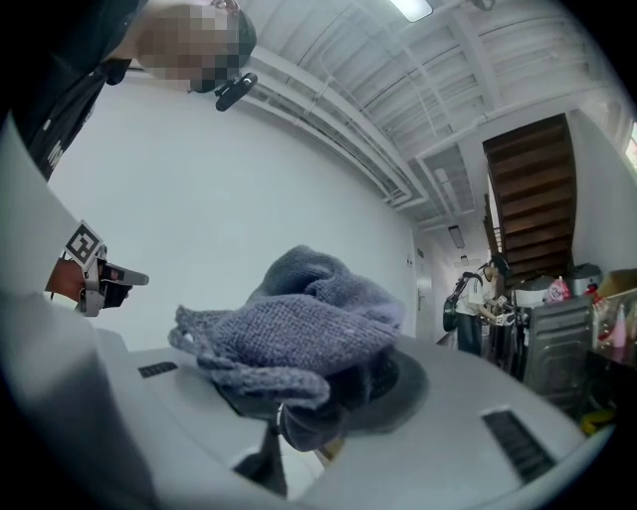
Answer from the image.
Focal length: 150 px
- excess range of pixel x=455, y=269 relative to pixel x=206, y=221: 10.5 feet.
- pixel x=375, y=278 distance from lens: 4.7 feet.
- pixel x=213, y=180 depth value: 2.3 feet.
- pixel x=327, y=129/pixel x=415, y=300 farther from lens: Pixel x=415, y=300.
- pixel x=412, y=128 depth estimate: 3.8 feet.
